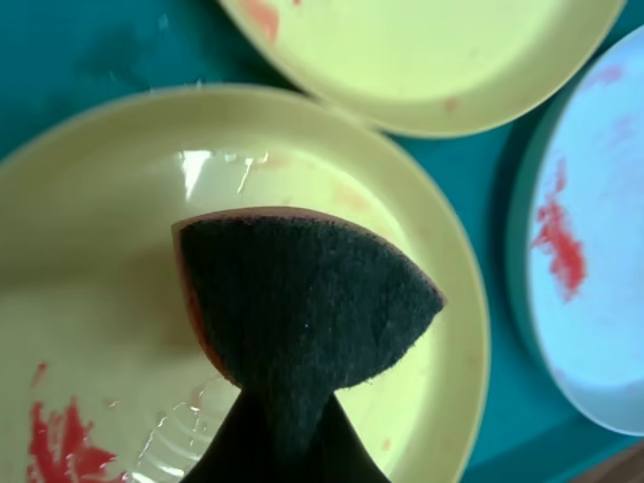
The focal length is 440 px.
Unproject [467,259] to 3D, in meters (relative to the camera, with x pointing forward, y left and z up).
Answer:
(0.165, -0.053, -0.007)

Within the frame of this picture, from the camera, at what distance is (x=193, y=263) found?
0.071 metres

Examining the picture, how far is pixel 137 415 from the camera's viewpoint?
139 mm

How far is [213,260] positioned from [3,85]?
10.0 centimetres

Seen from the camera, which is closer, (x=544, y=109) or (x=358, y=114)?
(x=358, y=114)

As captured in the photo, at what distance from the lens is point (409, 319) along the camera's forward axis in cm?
7.7

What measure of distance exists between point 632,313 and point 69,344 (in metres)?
0.258

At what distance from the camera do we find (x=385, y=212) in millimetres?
163

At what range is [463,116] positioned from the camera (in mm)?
167

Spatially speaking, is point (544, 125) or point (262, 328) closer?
point (262, 328)

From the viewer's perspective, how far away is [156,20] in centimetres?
13.2

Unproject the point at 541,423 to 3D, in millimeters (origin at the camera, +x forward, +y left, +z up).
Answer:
(217, -105, -88)

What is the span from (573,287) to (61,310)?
0.215 meters

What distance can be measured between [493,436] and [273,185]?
15.5 cm

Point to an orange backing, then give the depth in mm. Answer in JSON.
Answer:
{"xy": [305, 302], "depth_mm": 71}

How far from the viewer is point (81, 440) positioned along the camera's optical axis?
0.132 meters

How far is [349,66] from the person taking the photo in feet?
0.504

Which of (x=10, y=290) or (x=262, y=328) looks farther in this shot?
(x=10, y=290)
